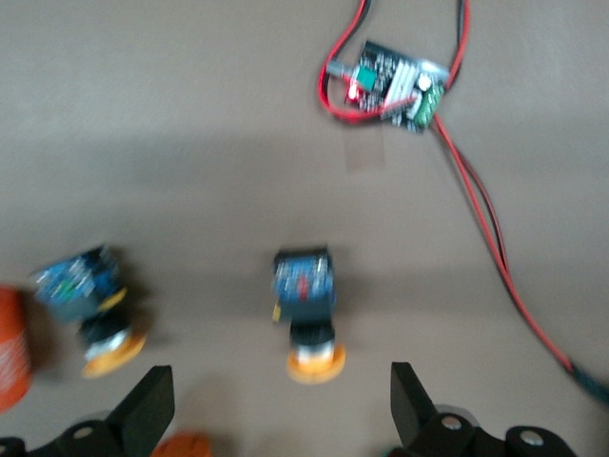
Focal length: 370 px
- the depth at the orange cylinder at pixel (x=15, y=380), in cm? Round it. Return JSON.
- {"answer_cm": 26}
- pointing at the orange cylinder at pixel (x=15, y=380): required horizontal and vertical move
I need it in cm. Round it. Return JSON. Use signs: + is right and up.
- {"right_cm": -20, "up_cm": -5}
